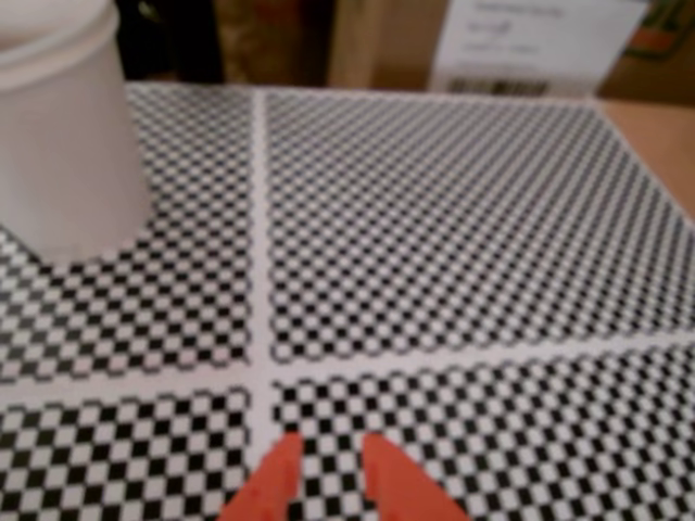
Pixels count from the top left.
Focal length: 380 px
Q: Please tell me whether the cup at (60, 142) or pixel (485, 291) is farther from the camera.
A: pixel (485, 291)
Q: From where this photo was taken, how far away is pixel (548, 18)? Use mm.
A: 356 mm
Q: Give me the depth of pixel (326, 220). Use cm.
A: 20.1 cm
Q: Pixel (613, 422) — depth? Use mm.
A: 162 mm
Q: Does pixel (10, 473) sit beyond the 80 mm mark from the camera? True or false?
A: true
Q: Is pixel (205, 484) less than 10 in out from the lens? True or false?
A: true
